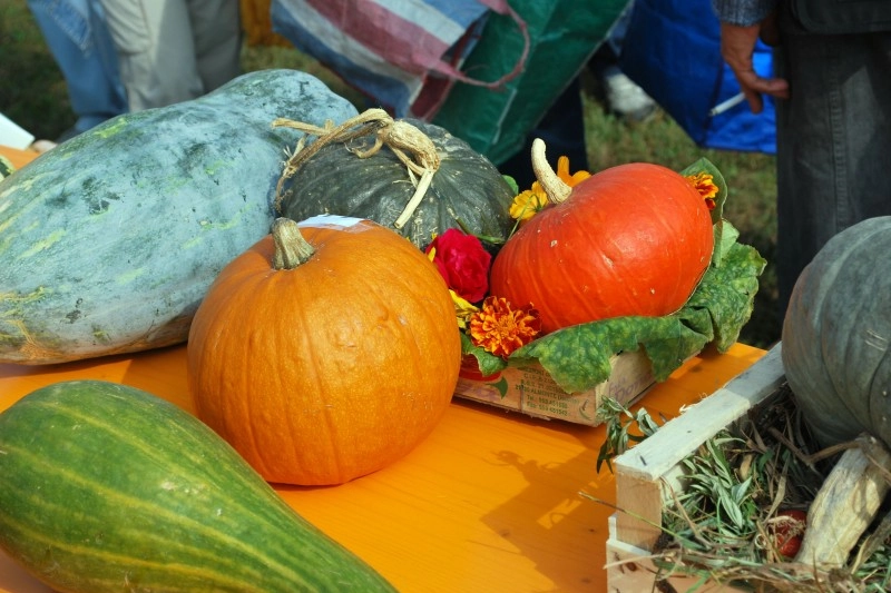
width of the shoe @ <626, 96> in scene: 0.09 m
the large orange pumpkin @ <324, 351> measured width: 0.26 m
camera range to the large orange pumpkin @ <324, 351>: 1.41 m
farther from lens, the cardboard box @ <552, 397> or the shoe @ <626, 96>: the shoe
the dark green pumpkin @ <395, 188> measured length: 0.25 m
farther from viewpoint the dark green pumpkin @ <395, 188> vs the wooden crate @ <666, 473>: the dark green pumpkin
